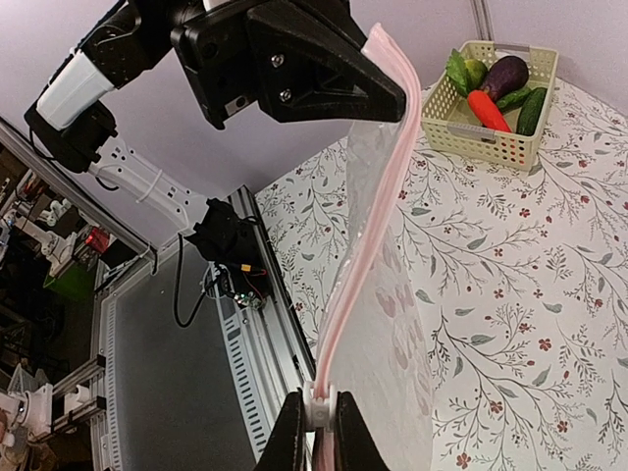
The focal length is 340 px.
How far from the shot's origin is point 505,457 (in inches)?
10.85

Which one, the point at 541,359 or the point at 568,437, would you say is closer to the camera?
the point at 568,437

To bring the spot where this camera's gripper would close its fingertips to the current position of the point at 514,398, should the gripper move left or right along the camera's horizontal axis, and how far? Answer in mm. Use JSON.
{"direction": "right", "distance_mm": 231}

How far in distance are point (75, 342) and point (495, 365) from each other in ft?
10.102

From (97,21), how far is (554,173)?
82.2cm

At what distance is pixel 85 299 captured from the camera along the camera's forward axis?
99.23 inches

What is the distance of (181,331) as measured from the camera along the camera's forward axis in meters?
0.607

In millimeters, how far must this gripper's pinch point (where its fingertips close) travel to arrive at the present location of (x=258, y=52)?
146

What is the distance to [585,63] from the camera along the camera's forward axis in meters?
0.450

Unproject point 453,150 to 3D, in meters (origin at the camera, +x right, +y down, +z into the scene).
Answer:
(0.242, -0.146, 0.539)

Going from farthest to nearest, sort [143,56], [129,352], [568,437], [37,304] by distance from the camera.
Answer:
[37,304] > [129,352] > [568,437] > [143,56]

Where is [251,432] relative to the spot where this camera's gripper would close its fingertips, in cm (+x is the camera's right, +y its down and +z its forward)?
(-9.5, 24.1, 33.6)

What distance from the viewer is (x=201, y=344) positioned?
565 millimetres

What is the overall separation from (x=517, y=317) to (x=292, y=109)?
0.374 m

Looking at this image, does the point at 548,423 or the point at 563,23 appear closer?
the point at 548,423

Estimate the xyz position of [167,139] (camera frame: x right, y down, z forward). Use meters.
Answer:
(-0.311, -0.197, 0.637)

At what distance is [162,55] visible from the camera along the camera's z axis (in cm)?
21.4

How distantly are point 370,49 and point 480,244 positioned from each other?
39.6 cm

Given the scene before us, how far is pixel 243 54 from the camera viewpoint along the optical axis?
143 millimetres

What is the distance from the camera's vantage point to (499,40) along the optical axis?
654 millimetres

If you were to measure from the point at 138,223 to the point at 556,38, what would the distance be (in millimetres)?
1030

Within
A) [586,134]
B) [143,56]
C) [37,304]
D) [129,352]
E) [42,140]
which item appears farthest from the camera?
[37,304]

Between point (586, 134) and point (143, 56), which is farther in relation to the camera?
point (586, 134)

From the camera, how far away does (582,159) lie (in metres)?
0.420

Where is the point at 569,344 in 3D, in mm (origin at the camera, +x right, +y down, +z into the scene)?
(308, 134, 308)

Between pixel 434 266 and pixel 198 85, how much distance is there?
40.2cm

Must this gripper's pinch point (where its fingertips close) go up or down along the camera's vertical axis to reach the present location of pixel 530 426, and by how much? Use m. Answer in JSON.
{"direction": "down", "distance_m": 0.167}
